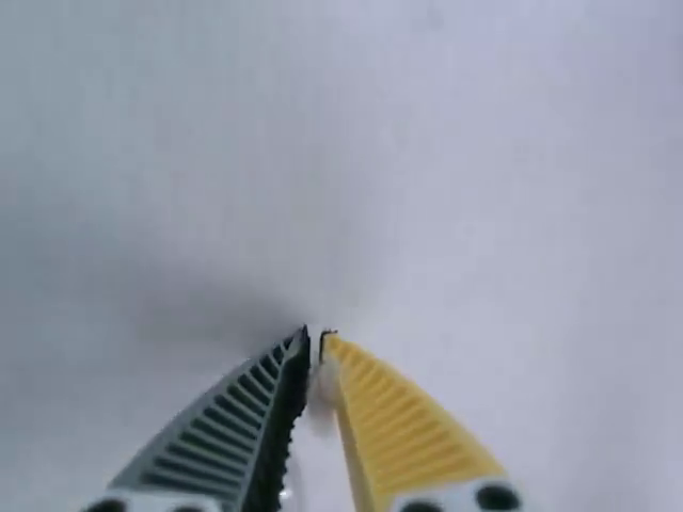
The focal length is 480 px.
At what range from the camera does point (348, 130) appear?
0.471 feet

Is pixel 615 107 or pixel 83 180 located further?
pixel 615 107

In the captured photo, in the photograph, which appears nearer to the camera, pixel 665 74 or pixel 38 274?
pixel 38 274

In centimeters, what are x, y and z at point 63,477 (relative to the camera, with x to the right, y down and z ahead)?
(-7.1, 5.6, 12.3)

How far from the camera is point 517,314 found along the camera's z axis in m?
0.17

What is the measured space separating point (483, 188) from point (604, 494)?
125mm

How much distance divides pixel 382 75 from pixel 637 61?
0.10 meters

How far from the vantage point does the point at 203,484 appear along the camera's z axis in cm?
7.9

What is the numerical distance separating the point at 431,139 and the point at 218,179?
0.07 m

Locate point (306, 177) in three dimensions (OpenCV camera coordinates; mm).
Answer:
(-10, -23, 140)

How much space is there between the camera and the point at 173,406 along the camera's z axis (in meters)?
0.13

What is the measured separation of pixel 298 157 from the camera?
139 mm

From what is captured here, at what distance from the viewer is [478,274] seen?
161 millimetres

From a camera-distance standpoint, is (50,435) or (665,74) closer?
(50,435)

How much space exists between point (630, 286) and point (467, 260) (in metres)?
0.07

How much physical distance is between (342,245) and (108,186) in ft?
0.21

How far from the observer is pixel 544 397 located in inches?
6.76

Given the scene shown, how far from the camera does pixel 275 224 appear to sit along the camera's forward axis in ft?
0.45

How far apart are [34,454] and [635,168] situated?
0.696ft

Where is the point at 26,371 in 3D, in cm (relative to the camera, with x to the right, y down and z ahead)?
(-7.8, 2.8, 11.9)

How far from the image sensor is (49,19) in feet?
0.38
